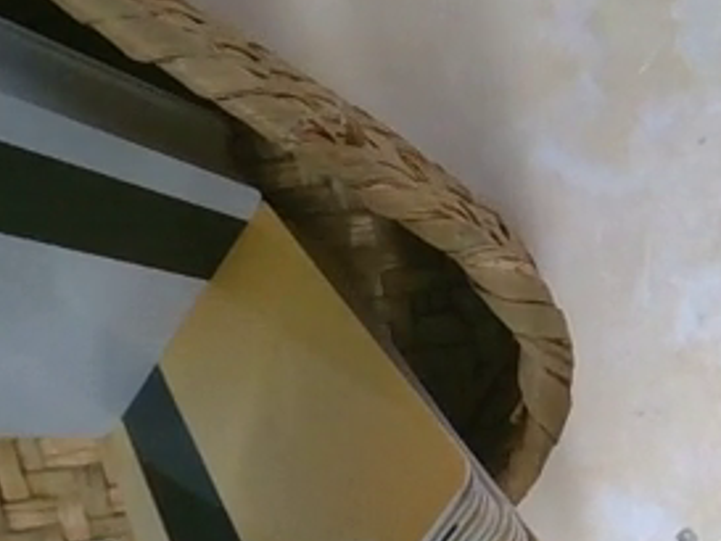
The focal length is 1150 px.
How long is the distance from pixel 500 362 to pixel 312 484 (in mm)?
57

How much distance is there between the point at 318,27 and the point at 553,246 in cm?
5.5

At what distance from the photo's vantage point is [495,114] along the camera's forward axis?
199 millimetres

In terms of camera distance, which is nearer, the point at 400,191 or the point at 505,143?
the point at 400,191

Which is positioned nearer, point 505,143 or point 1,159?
point 1,159

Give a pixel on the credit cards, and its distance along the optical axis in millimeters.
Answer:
[122,349], 182 millimeters

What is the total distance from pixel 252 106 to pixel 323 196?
0.050 metres

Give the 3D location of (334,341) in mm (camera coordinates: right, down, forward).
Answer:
(-3, 10, 164)

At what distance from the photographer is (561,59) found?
19.7 centimetres

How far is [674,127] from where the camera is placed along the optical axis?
0.643ft

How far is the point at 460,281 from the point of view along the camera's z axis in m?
0.200

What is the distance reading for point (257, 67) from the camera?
0.527 ft

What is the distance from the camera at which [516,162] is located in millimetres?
200

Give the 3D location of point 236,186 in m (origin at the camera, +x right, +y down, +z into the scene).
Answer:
(-0.018, -0.012, 0.178)

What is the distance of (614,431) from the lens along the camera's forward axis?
20.3cm

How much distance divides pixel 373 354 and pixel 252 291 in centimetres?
2.9

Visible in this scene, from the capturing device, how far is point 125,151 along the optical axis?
0.158 metres
